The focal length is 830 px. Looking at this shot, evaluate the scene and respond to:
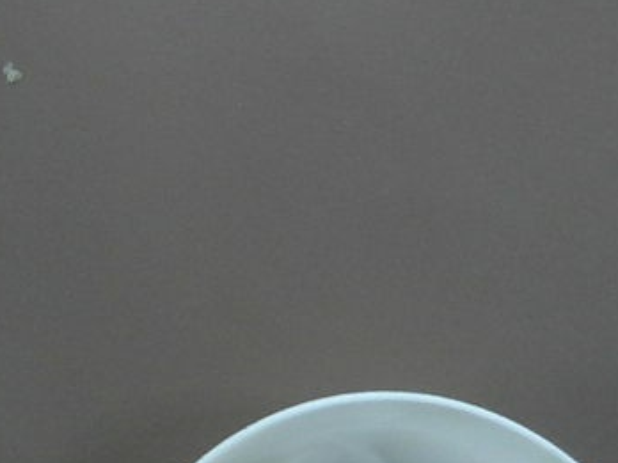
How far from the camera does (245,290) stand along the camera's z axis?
8.67 inches

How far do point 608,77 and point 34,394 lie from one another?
178mm

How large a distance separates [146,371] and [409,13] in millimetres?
123

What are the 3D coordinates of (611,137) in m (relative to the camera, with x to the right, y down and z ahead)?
(0.084, -0.026, 0.228)

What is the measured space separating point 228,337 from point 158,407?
0.083 feet

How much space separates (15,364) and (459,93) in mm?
140

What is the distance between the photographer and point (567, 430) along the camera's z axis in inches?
8.40

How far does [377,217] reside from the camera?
0.735 feet

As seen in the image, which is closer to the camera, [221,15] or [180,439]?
[180,439]

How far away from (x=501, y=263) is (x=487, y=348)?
0.076 ft

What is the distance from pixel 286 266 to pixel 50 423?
0.073m

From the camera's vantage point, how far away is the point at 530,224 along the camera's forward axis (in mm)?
224

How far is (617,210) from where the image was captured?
0.736ft

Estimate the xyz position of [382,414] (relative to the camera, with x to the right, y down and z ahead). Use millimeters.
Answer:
(16, 40, 178)

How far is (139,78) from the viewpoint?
23.1cm

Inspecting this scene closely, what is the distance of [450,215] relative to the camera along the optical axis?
224mm

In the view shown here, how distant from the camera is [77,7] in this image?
0.235 meters

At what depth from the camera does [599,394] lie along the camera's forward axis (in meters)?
0.215

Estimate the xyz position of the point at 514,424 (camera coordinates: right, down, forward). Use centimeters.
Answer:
(4.3, 4.1, 17.3)
